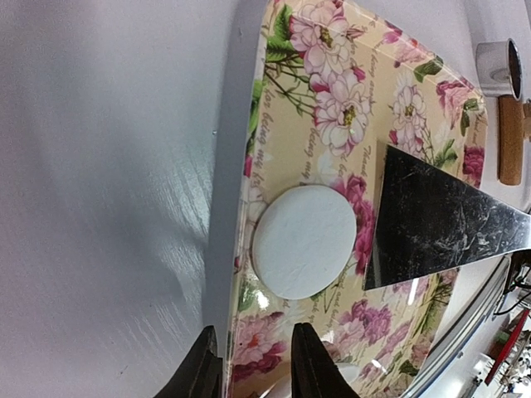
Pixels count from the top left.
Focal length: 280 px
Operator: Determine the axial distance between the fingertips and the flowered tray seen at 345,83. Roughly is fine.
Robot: 7 cm.
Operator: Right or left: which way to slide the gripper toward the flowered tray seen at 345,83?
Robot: Right.
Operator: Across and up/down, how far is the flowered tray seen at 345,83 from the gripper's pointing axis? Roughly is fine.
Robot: Right by 4 cm and up by 8 cm.
